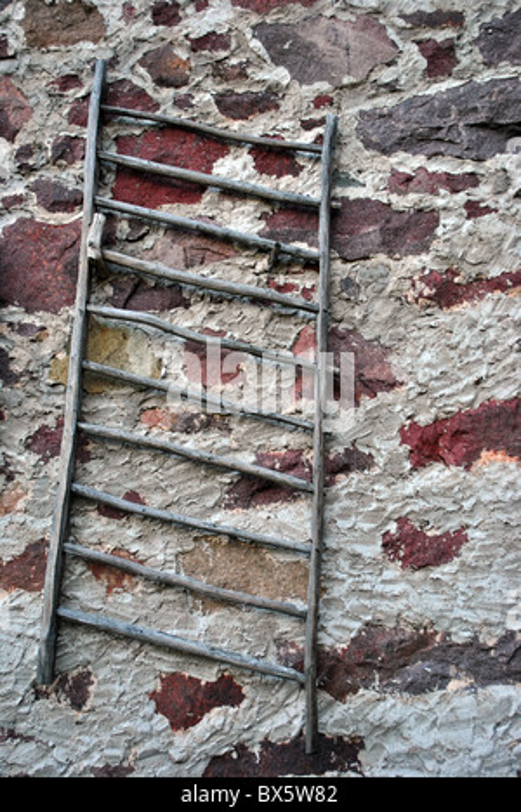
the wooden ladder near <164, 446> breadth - 0.69 m.
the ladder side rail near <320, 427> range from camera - 2.82 m.
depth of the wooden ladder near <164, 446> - 2.80 m.
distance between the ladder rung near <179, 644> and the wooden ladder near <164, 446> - 0.52 m.
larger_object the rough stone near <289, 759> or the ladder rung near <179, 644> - The ladder rung.
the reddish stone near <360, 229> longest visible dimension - 0.48 m.
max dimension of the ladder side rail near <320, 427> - 1.79 m.
